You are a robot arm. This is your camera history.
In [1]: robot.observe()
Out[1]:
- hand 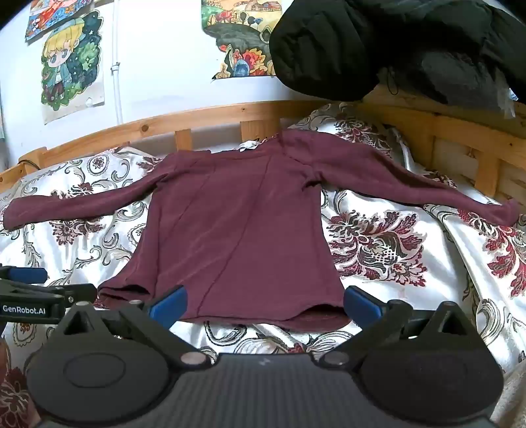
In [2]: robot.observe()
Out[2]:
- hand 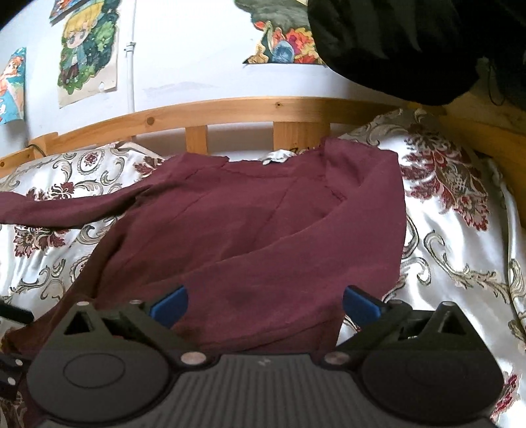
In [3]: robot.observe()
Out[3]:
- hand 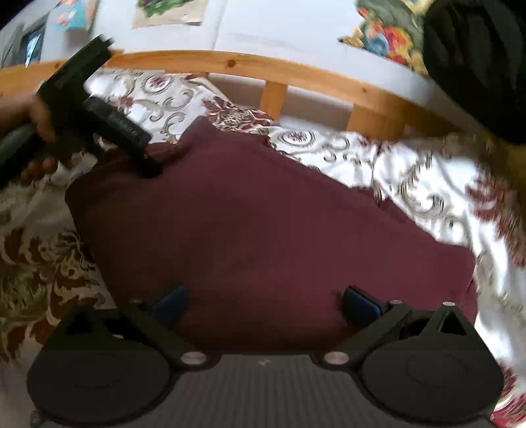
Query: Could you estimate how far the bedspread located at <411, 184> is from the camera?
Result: 11.8 inches
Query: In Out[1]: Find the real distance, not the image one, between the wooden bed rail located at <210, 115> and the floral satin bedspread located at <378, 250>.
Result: 21.8 inches
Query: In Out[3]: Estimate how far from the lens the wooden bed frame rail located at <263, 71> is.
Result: 17.2 inches
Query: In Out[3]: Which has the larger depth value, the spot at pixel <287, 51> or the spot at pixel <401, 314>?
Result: the spot at pixel <287, 51>
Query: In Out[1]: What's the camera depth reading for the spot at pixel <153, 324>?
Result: 2.7 inches
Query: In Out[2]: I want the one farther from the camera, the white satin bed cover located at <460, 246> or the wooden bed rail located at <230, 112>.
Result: the wooden bed rail
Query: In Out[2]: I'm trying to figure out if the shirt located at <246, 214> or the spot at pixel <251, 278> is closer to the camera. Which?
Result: the spot at pixel <251, 278>
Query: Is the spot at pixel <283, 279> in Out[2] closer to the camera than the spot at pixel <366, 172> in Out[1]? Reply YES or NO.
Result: YES
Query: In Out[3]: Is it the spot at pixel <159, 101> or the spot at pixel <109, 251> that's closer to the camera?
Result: the spot at pixel <109, 251>
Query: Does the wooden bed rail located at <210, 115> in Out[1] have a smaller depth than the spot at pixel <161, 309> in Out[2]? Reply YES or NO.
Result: NO
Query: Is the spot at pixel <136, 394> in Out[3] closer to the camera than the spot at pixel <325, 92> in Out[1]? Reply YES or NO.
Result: YES
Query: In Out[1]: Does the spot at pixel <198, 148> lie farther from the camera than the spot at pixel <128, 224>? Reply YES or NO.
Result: YES
